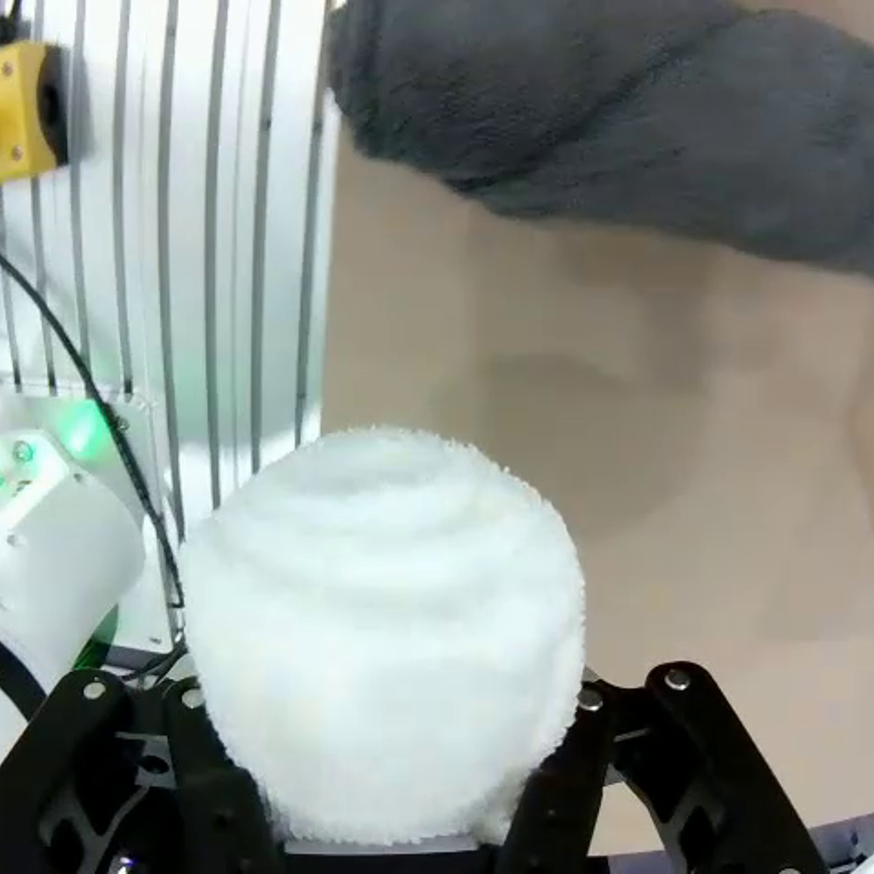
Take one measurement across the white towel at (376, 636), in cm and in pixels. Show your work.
Actual size ≈ 5.8 cm
Endpoints: (192, 651), (581, 621)
Size in the image = √((581 − 192)² + (651 − 621)²) = 390 px
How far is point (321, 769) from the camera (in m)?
0.081
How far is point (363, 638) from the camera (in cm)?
8.1
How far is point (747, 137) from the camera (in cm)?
13.3
